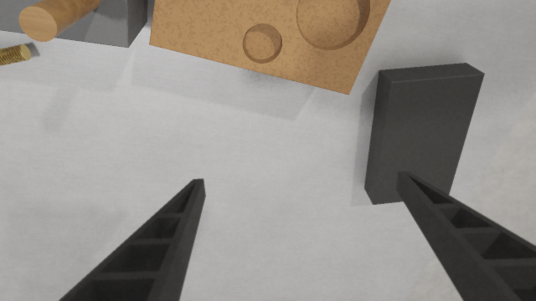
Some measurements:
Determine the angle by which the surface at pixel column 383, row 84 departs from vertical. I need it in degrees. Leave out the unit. 0
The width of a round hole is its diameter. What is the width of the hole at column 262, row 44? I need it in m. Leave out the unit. 0.02
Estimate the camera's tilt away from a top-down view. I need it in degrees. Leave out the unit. 33
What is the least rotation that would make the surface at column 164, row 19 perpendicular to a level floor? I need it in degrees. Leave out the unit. 90
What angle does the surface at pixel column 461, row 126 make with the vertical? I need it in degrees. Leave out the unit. 90
